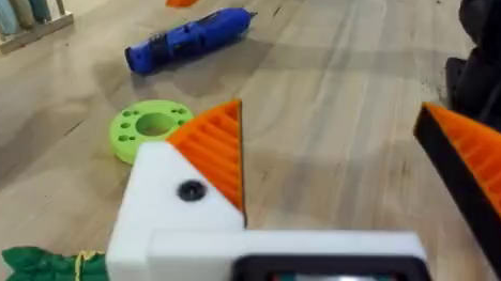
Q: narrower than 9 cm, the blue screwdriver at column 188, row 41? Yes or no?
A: yes
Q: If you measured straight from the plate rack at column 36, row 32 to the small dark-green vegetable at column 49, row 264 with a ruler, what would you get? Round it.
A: 40 cm
